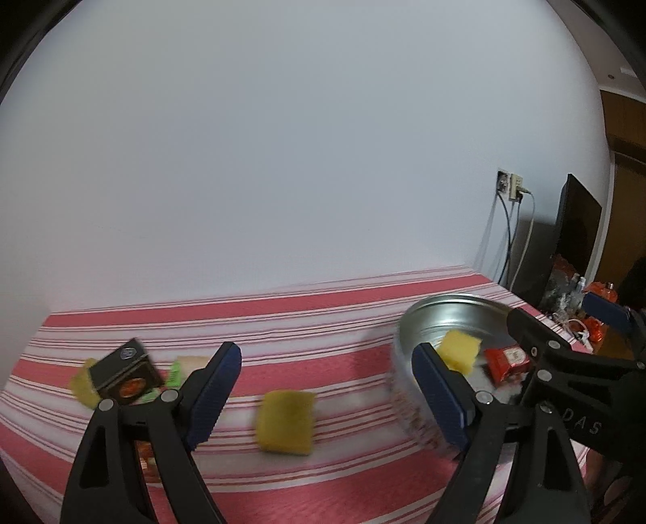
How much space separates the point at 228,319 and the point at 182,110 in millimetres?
371

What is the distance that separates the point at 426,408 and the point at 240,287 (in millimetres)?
400

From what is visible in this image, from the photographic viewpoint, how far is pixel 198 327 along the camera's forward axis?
0.37m

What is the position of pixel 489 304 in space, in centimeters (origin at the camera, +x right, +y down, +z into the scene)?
(27.2, 4.7, 34.6)

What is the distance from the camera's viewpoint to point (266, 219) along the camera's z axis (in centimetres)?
43.6

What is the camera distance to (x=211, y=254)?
42.6 centimetres

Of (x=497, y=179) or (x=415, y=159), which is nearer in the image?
(x=415, y=159)

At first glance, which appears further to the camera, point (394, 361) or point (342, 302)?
point (342, 302)

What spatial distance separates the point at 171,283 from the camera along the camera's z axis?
1.378 feet

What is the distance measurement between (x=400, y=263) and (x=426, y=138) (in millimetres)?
307

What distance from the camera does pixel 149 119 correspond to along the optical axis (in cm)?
27.6

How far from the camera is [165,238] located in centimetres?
38.0

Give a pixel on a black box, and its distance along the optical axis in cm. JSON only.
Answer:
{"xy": [124, 375], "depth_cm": 18.5}

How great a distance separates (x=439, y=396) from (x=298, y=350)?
27.7cm

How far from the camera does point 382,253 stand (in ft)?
1.82

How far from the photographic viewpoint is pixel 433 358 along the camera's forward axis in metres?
0.10

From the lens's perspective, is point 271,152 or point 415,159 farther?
point 415,159

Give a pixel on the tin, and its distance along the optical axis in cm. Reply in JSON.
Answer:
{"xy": [444, 318], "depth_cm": 35.9}

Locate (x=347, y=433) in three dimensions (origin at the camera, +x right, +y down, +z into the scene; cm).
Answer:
(2.3, 16.5, 22.2)
